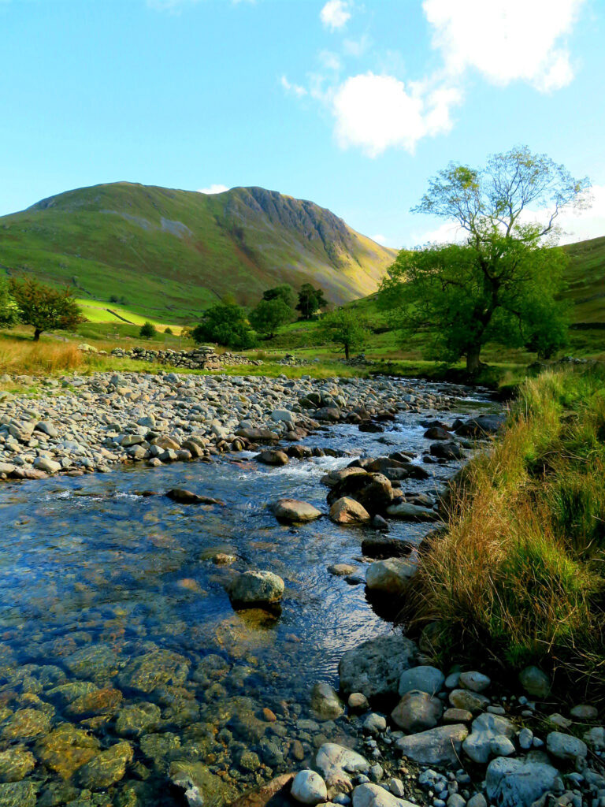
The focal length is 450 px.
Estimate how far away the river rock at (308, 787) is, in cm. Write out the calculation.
Edges: (290, 789), (327, 789)
Physical size ≈ 23.4 cm
Size in pixels = 327 - 290 = 37 px
Distance from the camera = focal length * physical size / size in pixels = 450 * 23.4 / 37 = 284.6 cm
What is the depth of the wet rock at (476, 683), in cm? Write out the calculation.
Edges: (459, 676), (489, 686)
Physical size ≈ 26.2 cm
Size in pixels = sqrt((489 - 459)^2 + (686 - 676)^2) = 32 px
Distance from the camera = focal length * physical size / size in pixels = 450 * 26.2 / 32 = 368.4 cm
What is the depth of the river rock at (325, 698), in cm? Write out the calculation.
Edges: (327, 683), (327, 720)
Physical size ≈ 30.7 cm
Size in pixels = 720 - 683 = 37 px
Distance from the camera = focal length * physical size / size in pixels = 450 * 30.7 / 37 = 373.4 cm
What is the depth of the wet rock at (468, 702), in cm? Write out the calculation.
Edges: (448, 694), (488, 705)
Physical size ≈ 31.9 cm
Size in pixels = sqrt((488 - 448)^2 + (705 - 694)^2) = 41 px
Distance from the camera = focal length * physical size / size in pixels = 450 * 31.9 / 41 = 350.1 cm
